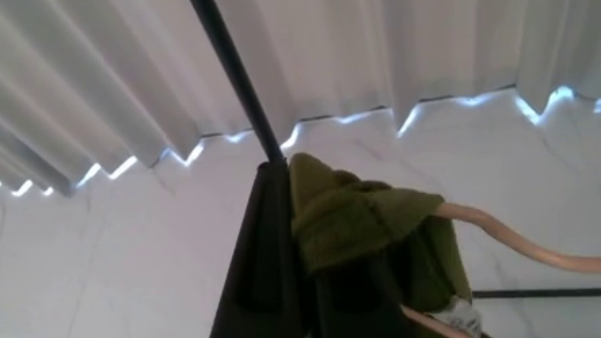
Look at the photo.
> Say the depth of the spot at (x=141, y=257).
roughly 1464 millimetres
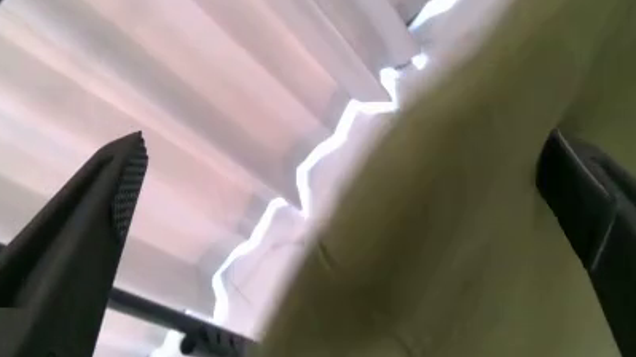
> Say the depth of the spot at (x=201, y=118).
roughly 1281 millimetres
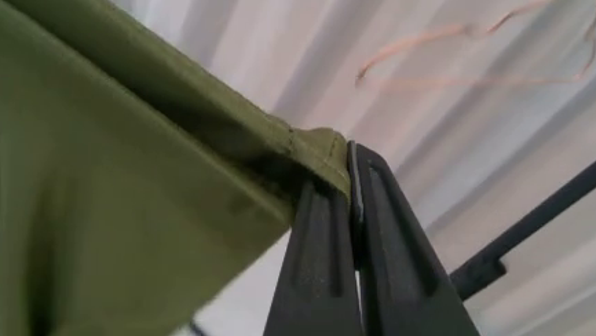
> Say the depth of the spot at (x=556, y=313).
roughly 1284 millimetres
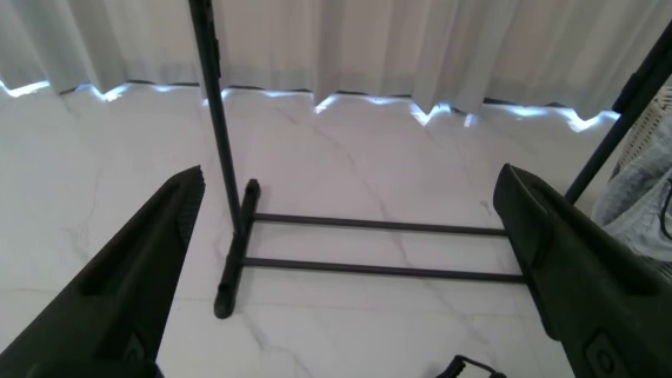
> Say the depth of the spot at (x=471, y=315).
roughly 850 millimetres
